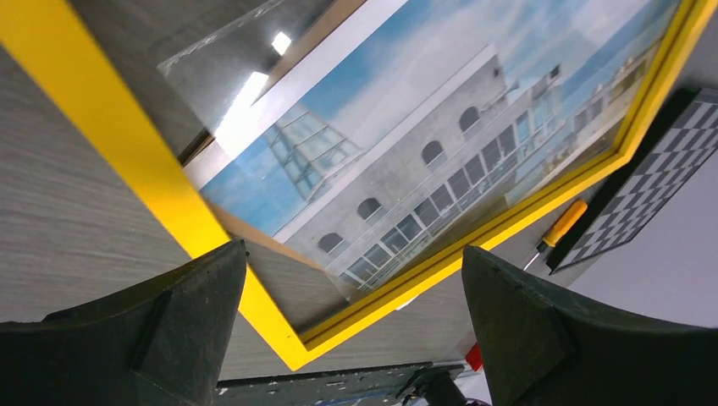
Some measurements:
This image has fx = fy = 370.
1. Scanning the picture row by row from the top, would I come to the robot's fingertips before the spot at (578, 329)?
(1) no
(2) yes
2
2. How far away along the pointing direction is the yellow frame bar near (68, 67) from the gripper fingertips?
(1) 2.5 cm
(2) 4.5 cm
1
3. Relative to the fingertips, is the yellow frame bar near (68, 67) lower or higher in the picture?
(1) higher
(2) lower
1
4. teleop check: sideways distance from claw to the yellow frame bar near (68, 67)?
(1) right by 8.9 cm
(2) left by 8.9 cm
2
